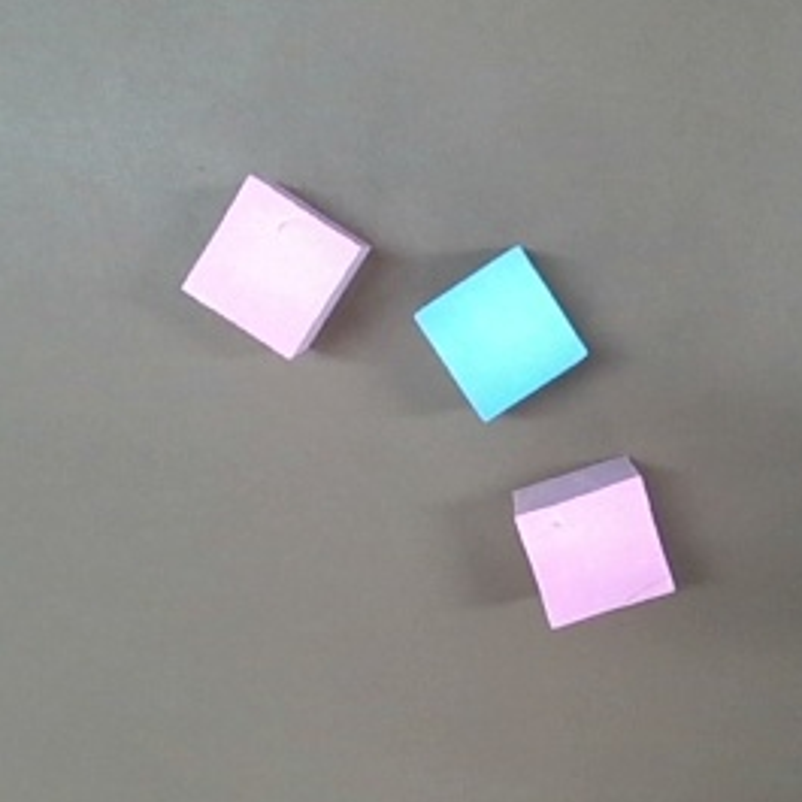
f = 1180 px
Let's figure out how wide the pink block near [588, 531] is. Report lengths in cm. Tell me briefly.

The pink block near [588, 531] measures 6.2 cm across.

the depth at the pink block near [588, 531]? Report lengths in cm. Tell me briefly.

The pink block near [588, 531] lies at roughly 56.3 cm from the camera.

